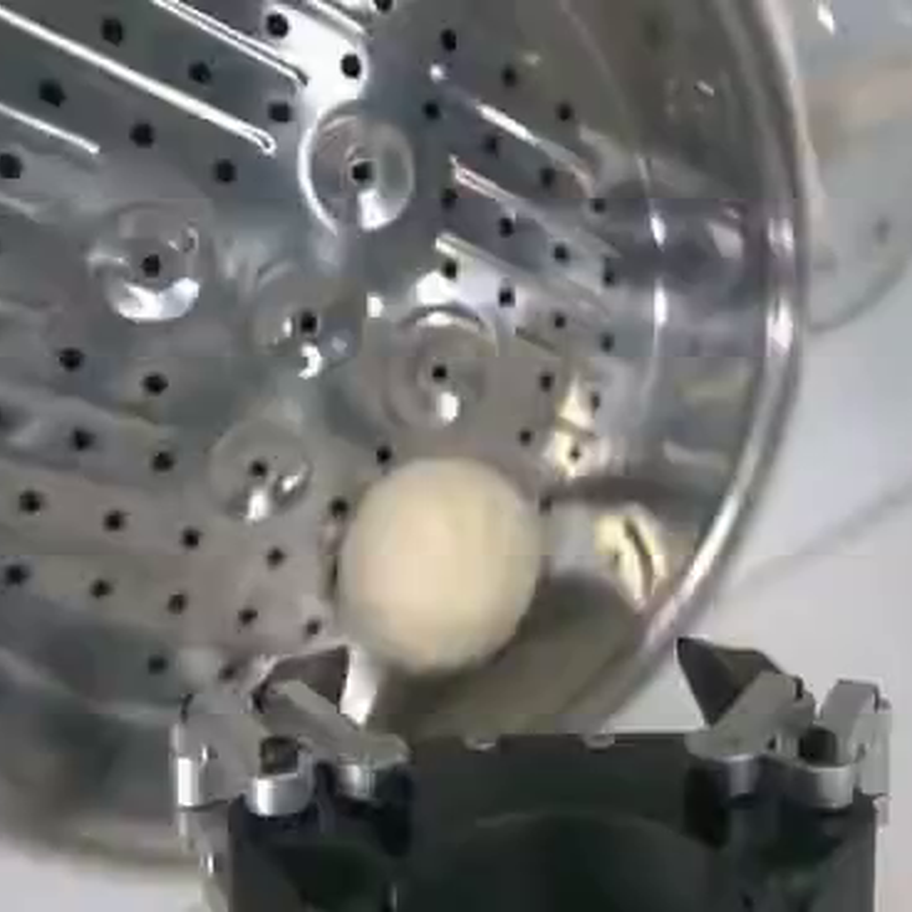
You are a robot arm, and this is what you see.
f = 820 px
How far does the camera sit from the baozi in inches? No need to be exact. Reply in plain English. Answer: Depth: 11 inches.
To grasp the baozi, what opening width is needed in inches? No need to be exact. Reply in plain English. Answer: Around 3 inches across.
Range to the tray in inches? No need to be exact. Reply in plain English. Answer: It's about 10 inches away.
